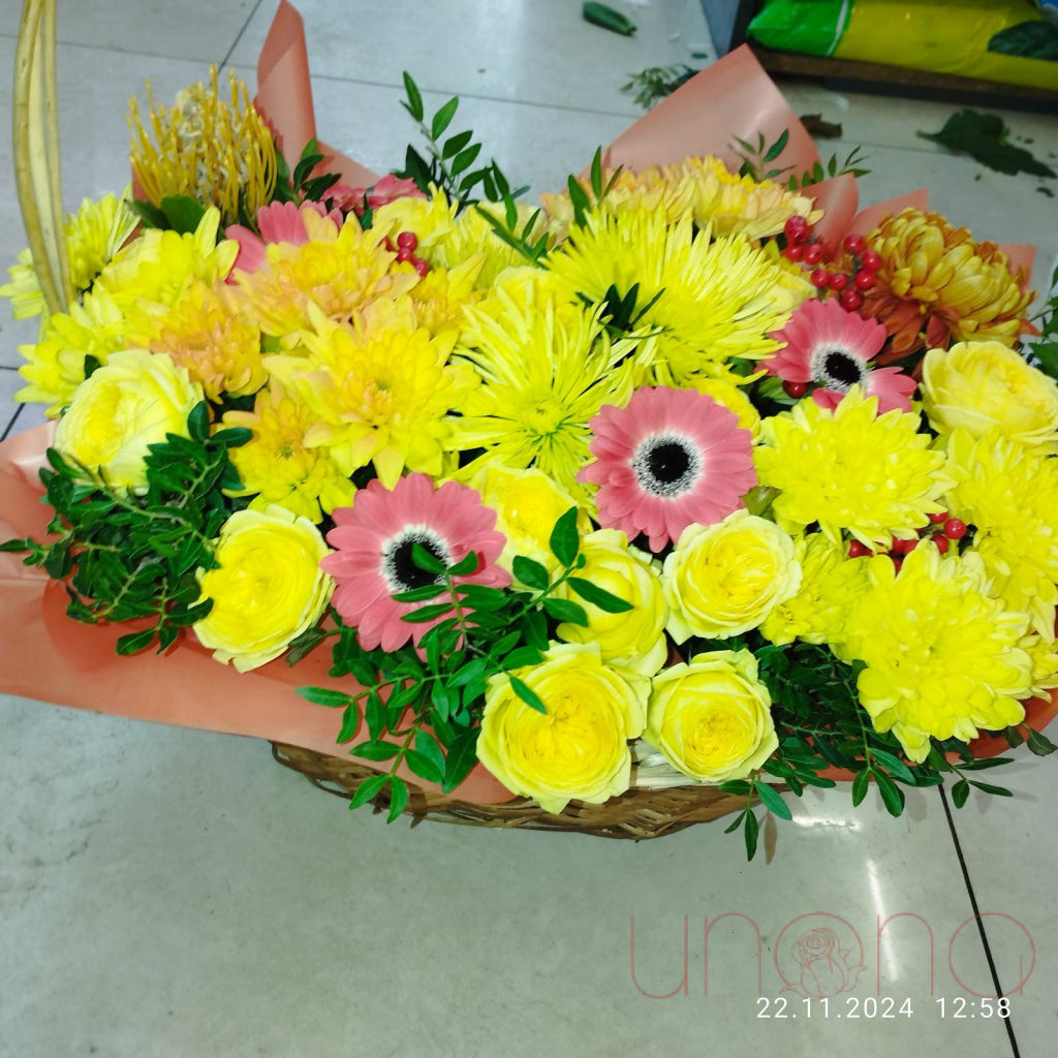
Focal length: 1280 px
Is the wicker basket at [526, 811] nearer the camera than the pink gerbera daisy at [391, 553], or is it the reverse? That's the pink gerbera daisy.
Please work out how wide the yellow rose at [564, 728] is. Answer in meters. Something like 0.08m.
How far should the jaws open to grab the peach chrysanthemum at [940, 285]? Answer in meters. 0.10m wide.
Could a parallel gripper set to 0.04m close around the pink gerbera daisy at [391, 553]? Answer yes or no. no
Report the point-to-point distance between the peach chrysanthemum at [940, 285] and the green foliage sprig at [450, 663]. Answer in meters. ~0.36m
